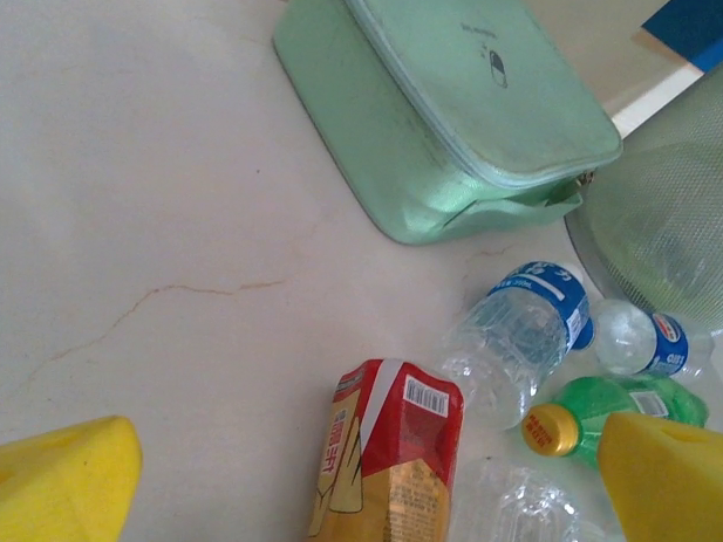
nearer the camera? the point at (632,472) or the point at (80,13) The point at (632,472).
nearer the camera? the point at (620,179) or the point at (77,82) The point at (77,82).
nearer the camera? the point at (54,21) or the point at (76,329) The point at (76,329).
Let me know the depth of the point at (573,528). Around 22 cm.
